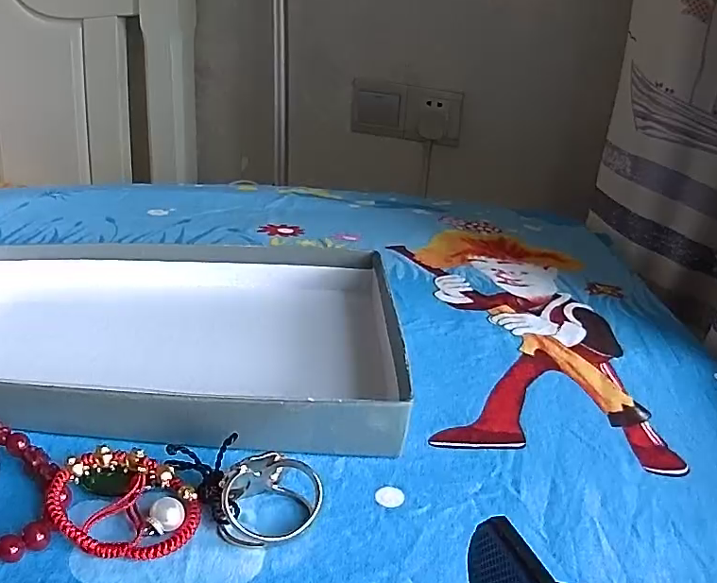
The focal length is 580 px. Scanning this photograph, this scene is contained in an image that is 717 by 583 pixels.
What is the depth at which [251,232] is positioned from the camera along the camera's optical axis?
50.3cm

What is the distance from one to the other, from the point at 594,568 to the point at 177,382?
0.22 m

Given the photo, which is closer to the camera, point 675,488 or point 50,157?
point 675,488

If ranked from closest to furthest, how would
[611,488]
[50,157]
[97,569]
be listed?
[97,569]
[611,488]
[50,157]

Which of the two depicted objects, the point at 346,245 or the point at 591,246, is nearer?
the point at 346,245

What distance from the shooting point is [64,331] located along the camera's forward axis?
32.4 cm

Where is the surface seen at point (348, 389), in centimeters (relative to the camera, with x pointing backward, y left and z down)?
(-30.2, 0.5, 5.1)

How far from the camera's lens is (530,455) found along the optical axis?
0.27 metres

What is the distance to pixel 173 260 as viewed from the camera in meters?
0.39

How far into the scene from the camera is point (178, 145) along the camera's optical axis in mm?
914

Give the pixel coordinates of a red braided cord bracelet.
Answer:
[128,511]

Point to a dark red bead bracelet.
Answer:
(14, 546)

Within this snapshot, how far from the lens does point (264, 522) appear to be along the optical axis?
0.22m

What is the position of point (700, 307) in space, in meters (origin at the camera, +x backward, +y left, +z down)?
(-0.560, -0.378, 0.004)

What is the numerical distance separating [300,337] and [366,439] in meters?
0.10

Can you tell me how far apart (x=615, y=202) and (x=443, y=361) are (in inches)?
16.36

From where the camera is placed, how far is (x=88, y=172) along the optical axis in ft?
3.19

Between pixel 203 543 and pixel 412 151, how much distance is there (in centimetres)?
80.3

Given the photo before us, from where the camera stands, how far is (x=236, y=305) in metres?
0.37

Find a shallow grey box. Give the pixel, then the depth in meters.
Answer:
(128,419), 0.244 meters
